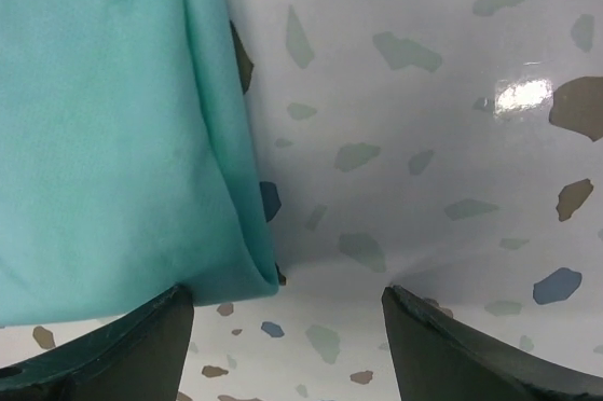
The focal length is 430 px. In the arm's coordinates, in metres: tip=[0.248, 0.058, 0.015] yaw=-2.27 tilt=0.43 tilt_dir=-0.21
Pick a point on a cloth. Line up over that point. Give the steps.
Cloth: at (98, 187)
Where the gripper would land: (291, 280)
Error right in the image ≈ -0.059 m
Error up in the image ≈ 0.039 m
Image right, in the arm's axes = (cos(yaw), sin(yaw)) = (cos(-2.27), sin(-2.27)) = (-0.644, -0.765)
Image up, in the arm's axes = (-sin(yaw), cos(yaw)) = (0.765, -0.644)
Move = error right · image right + error up · image up = -0.059 · (-0.644, -0.765) + 0.039 · (0.765, -0.644) = (0.068, 0.020) m
Goal = tip + move = (0.248, 0.058) + (0.068, 0.020) = (0.316, 0.078) m
Distance to move = √(0.068² + 0.020²) = 0.071 m
Lined up to begin with (within 0.02 m)? 0.071 ≥ 0.02, so no
